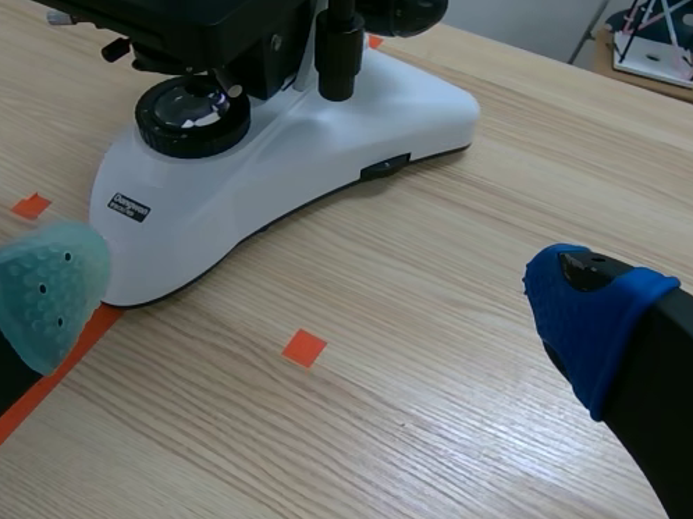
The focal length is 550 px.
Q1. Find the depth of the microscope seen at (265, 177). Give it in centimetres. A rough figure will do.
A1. Close to 32 cm.

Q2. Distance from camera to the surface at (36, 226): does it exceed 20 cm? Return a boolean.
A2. True

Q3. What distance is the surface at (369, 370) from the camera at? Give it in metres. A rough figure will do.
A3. The surface at (369, 370) sits about 0.31 m away.

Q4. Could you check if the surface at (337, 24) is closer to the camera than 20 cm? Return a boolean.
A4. False

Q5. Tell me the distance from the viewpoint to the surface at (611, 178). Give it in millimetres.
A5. Its depth is about 428 mm.

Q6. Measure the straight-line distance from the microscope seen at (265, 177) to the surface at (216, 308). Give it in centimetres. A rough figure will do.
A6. I get 8 cm.

